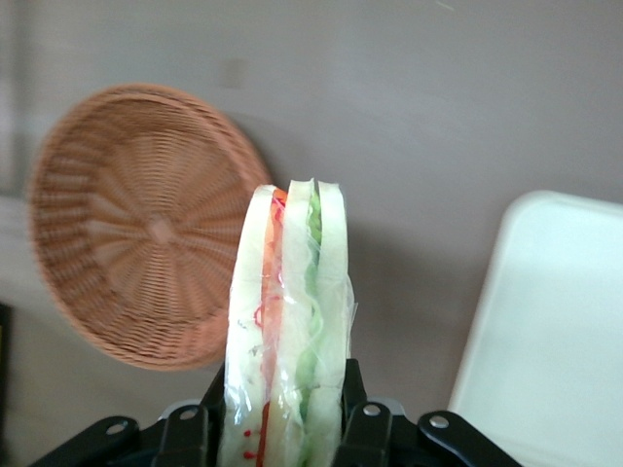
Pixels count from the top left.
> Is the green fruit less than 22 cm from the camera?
I don't see the green fruit anywhere in the frame.
> How far does point 446,78 lie from the point of view of this shot in cm?
35.0 cm.
